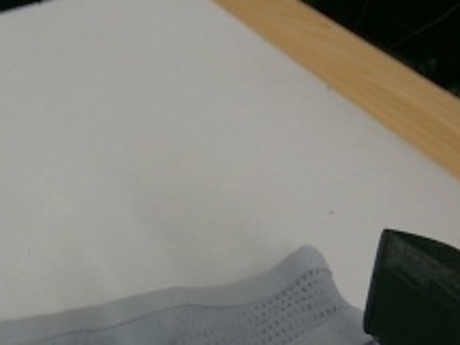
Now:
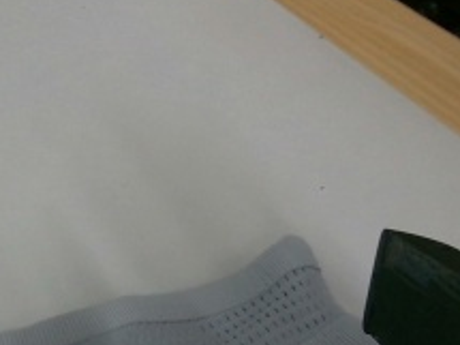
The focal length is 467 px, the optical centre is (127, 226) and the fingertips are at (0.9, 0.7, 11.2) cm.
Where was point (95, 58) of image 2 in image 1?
[132, 100]
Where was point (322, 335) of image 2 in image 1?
[333, 321]
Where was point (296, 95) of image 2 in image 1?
[307, 135]
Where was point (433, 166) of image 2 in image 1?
[427, 197]
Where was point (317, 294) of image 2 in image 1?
[329, 290]
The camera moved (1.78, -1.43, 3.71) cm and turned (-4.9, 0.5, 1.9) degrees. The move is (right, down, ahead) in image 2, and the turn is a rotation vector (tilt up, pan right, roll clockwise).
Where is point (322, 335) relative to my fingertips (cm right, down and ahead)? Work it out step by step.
Same point in image 1: (333, 321)
Lens distortion: small
Without the rotation = (333, 321) rotated by (4.9, -0.5, -1.9) degrees = (328, 273)
Parallax in y = 273 - 335 = -62 px
Pixels from centre = 273 - 226 = 47 px
Depth = (focal length × move down - pixels from centre × move ahead) / parallax = (467 × (-1.43) - 47 × 3.71) / (-62) = (-667.81 - 174.37) / (-62) = -842.18 / (-62) = 13.6 cm
Right of the camera = (x - centre x) × depth / focal length = (322 - 127) × 13.6 / 467 = 5.7 cm
Down from the camera = (y - centre y) × depth / focal length = (335 - 226) × 13.6 / 467 = 3.2 cm
Offset = (right, down, depth) - fingertips = (5.7, 3.2, 13.6) - (0.9, 0.7, 11.2) = (4.8, 2.5, 2.4) cm
If I closed now, would that point be between the fingertips? no
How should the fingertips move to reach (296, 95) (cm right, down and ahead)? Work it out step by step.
Same point in image 1: (307, 135)
Lens distortion: small
Without the rotation = (307, 135) rotated by (4.9, -0.5, -1.9) degrees = (302, 87)
Parallax in y = 87 - 95 = -8 px, too small to triangulate
Depth by eye ≈ 23.9 cm
Right of the camera = (x - centre x) × depth / focal length = (296 - 127) × 23.9 / 467 = 8.6 cm
Down from the camera = (y - centre y) × depth / focal length = (95 - 226) × 23.9 / 467 = -6.7 cm
Offset = (right, down, depth) - fingertips = (8.6, -6.7, 23.9) - (0.9, 0.7, 11.2) = (7.7, -7.4, 12.7) cm
If I closed now, would that point be between the fingertips? no
